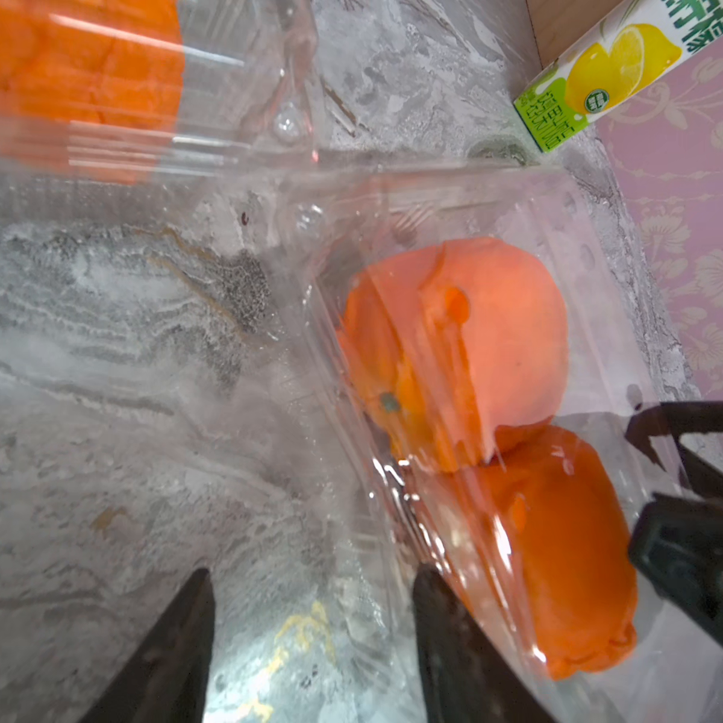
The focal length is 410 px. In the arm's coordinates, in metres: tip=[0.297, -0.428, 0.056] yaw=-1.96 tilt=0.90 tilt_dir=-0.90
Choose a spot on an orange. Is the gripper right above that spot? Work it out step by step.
Orange: pixel (52, 71)
Where the gripper would land: (245, 557)
Offset right in the image ≈ -0.069 m
Offset up in the image ≈ 0.108 m
Image right, in the arm's axes = (cos(yaw), sin(yaw)) = (cos(-1.96), sin(-1.96)) = (-0.379, -0.925)
Image up, in the arm's axes = (-sin(yaw), cos(yaw)) = (0.925, -0.379)
Move = offset right · image right + offset up · image up = -0.069 · (-0.379, -0.925) + 0.108 · (0.925, -0.379) = (0.126, 0.023) m
New position = tip + move = (0.297, -0.428) + (0.126, 0.023) = (0.423, -0.405) m
Distance to move = √(0.126² + 0.023²) = 0.128 m
Lined up (within 0.02 m)? 0.128 ≥ 0.02, so no
